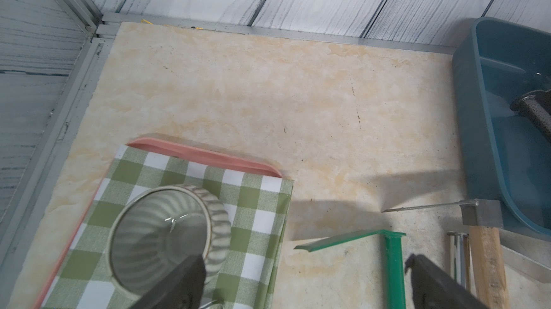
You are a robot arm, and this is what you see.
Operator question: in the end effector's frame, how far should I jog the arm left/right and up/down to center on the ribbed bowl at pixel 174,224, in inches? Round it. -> 6 inches to the left, 4 inches down
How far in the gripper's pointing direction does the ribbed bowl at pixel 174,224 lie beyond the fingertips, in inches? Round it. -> 5 inches
